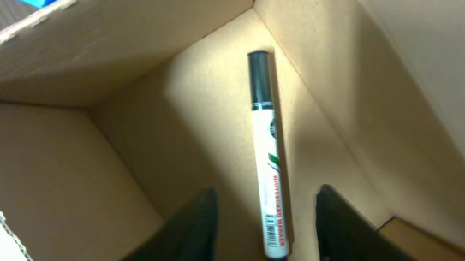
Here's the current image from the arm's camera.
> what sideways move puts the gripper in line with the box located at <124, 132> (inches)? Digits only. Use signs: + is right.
-4
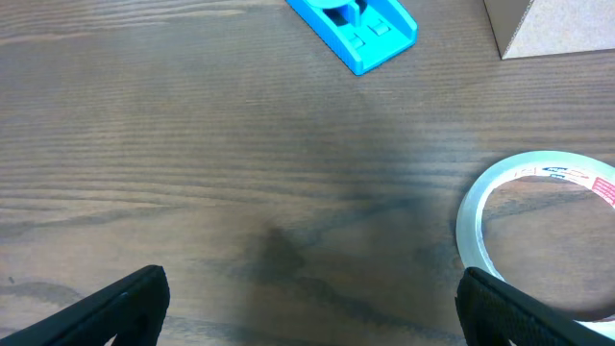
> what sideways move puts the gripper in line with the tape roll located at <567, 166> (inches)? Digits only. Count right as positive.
+5
